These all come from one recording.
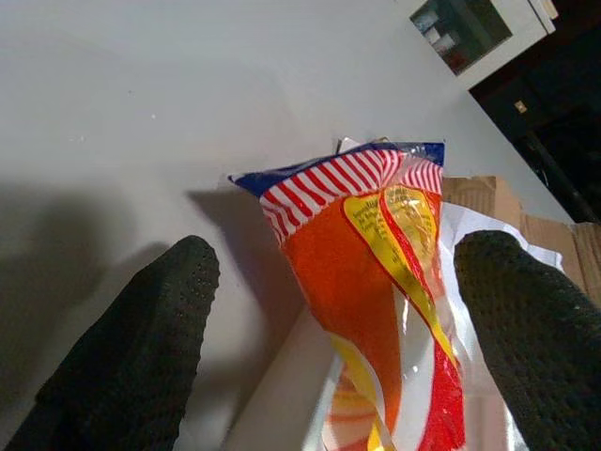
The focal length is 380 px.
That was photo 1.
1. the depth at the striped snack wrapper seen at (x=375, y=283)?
~11.2 cm
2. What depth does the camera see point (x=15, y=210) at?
~9.6 cm
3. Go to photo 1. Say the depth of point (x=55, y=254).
~9.9 cm
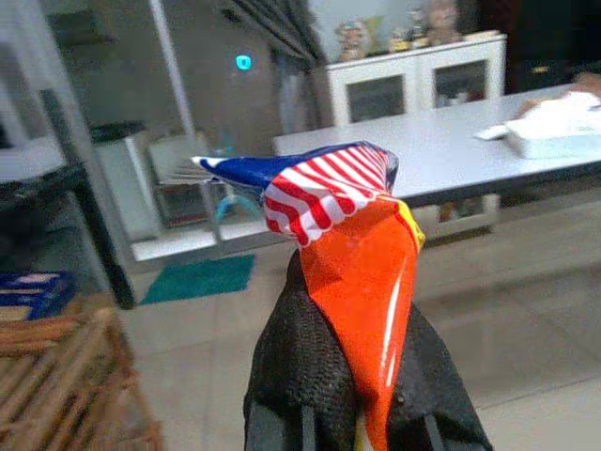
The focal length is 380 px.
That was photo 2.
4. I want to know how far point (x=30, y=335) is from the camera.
~78.2 cm
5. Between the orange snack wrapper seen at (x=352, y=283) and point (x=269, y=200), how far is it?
~2.4 cm
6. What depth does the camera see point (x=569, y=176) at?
~54.8 cm
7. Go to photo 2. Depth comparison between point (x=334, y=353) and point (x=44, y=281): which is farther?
point (x=44, y=281)
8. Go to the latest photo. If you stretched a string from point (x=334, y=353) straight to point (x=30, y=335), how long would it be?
~94.1 cm
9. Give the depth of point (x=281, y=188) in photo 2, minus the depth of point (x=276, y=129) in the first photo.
-11.6 cm
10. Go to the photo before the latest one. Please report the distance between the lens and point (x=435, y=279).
~13.0 cm
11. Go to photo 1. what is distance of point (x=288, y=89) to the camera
~21.5 cm
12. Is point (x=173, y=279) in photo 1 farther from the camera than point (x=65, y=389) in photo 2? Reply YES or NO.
NO
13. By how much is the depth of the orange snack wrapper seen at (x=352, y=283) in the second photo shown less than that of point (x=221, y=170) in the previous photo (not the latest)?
8.4 cm
